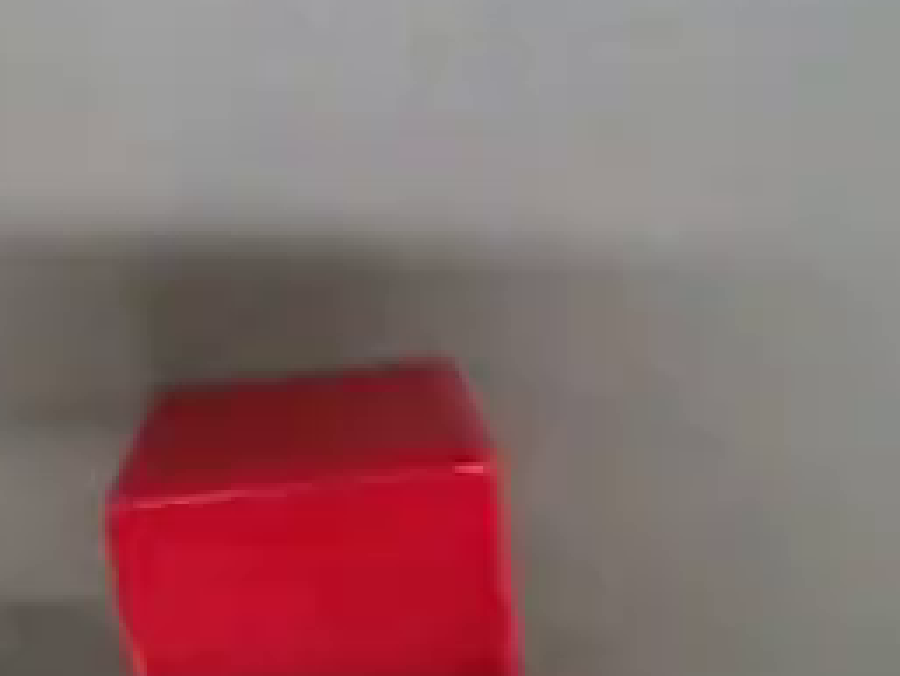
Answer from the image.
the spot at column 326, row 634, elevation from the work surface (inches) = 2
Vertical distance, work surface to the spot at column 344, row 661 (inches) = 2
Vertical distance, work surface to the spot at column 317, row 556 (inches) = 2
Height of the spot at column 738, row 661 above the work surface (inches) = 0
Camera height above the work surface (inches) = 8
